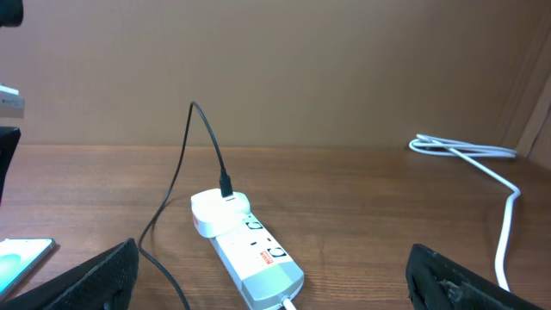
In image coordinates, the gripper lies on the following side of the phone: right.
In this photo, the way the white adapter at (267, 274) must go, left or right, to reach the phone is left.
